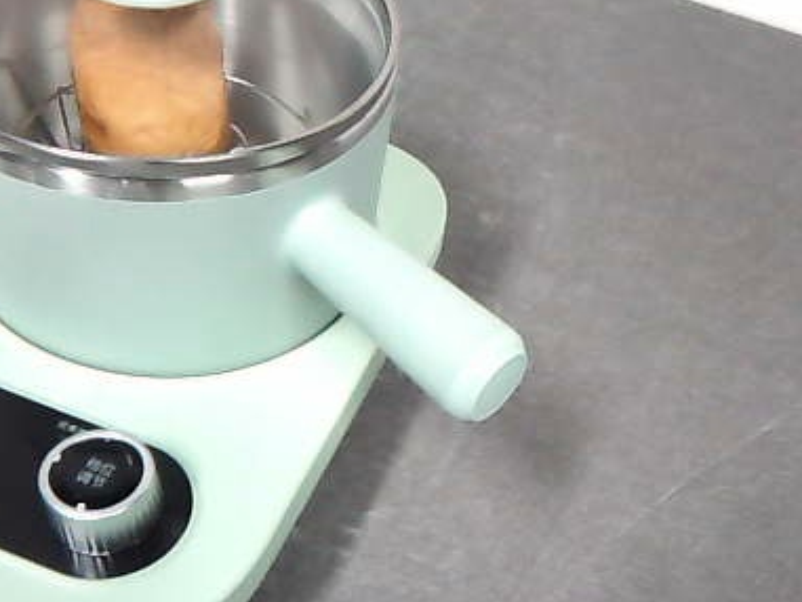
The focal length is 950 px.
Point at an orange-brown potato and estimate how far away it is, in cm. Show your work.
Location: (148, 83)
Endpoints: (77, 80), (222, 67)
Span in pixels = √((222 − 77)² + (80 − 67)²) = 146 px
Actual span ≈ 4.6 cm
Depth = focal length × actual span / span in pixels = 950 × 4.6 / 146 = 29.9 cm
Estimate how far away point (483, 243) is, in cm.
47.9
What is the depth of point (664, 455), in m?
0.415
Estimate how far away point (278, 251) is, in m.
0.302
